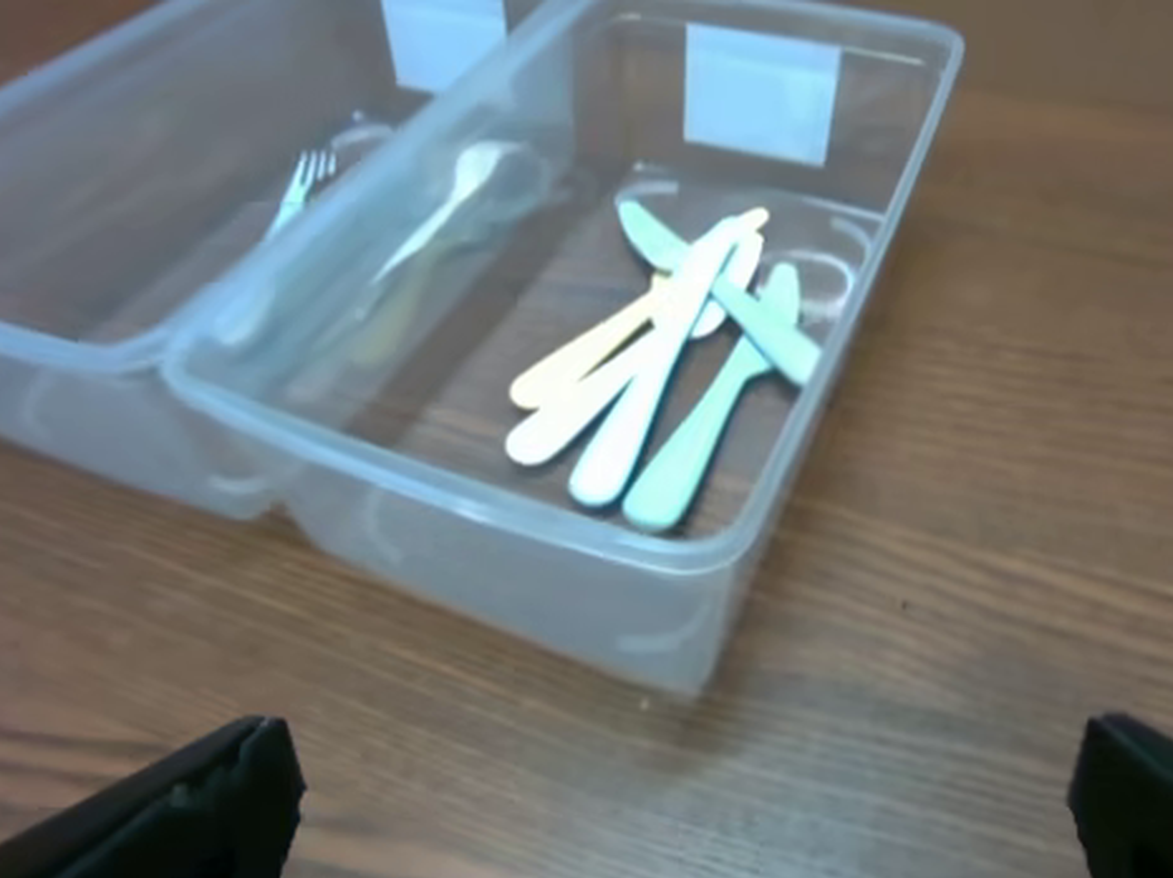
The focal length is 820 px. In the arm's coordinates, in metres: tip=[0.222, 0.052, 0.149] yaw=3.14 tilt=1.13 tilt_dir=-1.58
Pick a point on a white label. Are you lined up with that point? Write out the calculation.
White label: pixel (760, 76)
Spot straight below the gripper: below the picture
Gap right in the picture ≈ 0.041 m
Gap up in the picture ≈ 0.383 m
Picture right, in the arm's axes = (cos(yaw), sin(yaw)) = (cos(3.14), sin(3.14)) = (-1.000, 0.002)
Picture up, in the arm's axes = (-sin(yaw), cos(yaw)) = (-0.002, -1.000)
Move = gap right × picture right + gap up × picture up = 0.041 × (-1.000, 0.002) + 0.383 × (-0.002, -1.000) = (-0.042, -0.383) m
Target = tip + move = (0.222, 0.052) + (-0.042, -0.383) = (0.180, -0.331) m
Length of the move = √((-0.042)² + (-0.383)²) = 0.385 m
Lined up (within 0.02 m)? 0.385 ≥ 0.02, so no
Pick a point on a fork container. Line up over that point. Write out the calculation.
Fork container: pixel (74, 203)
Spot straight below the gripper: below the picture
Gap right in the picture ≈ -0.285 m
Gap up in the picture ≈ 0.301 m
Picture right, in the arm's axes = (cos(yaw), sin(yaw)) = (cos(3.14), sin(3.14)) = (-1.000, 0.002)
Picture up, in the arm's axes = (-sin(yaw), cos(yaw)) = (-0.002, -1.000)
Move = gap right × picture right + gap up × picture up = -0.285 × (-1.000, 0.002) + 0.301 × (-0.002, -1.000) = (0.284, -0.302) m
Target = tip + move = (0.222, 0.052) + (0.284, -0.302) = (0.506, -0.250) m
Length of the move = √(0.284² + (-0.302)²) = 0.415 m
Lined up before the move (within 0.02 m)? 0.415 ≥ 0.02, so no
